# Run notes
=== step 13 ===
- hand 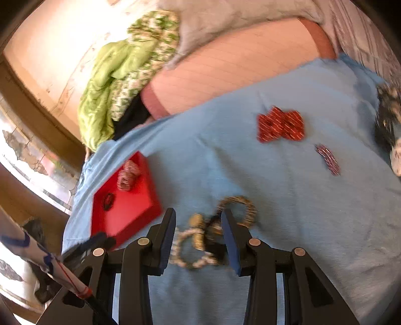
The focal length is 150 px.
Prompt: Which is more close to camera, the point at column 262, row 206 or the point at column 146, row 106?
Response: The point at column 262, row 206.

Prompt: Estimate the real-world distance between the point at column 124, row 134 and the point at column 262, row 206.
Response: 0.685 m.

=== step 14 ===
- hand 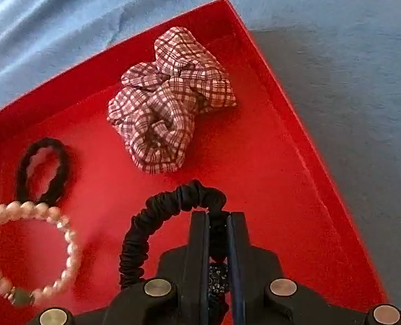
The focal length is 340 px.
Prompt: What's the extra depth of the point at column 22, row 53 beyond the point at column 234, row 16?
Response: 0.118 m.

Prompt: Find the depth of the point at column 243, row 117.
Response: 0.210 m.

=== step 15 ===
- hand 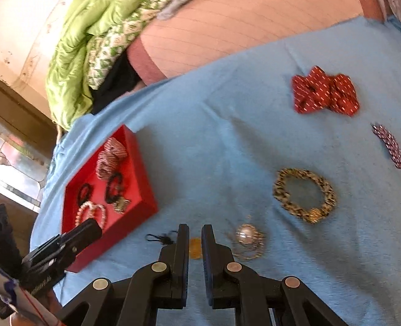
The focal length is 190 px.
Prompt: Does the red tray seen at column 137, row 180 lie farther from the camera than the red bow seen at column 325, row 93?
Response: Yes.

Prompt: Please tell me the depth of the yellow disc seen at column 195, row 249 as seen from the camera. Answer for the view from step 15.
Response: 0.191 m.

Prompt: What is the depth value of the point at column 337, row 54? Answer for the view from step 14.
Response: 0.211 m.

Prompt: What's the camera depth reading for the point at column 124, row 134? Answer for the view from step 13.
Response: 0.667 m.

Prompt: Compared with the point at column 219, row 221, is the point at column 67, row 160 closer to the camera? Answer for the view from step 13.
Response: No.

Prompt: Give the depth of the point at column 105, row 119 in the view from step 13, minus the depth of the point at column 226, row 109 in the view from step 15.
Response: 0.355 m.

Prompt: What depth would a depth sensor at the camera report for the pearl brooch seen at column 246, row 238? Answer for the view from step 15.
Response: 0.170 m.

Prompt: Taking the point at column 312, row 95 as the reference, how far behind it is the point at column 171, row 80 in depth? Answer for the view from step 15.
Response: 0.321 m.

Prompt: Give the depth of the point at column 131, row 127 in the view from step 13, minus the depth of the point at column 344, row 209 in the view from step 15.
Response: 0.530 m.

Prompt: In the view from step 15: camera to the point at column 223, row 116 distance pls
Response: 0.287 m.

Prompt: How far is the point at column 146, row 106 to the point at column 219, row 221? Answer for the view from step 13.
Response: 0.588 m.

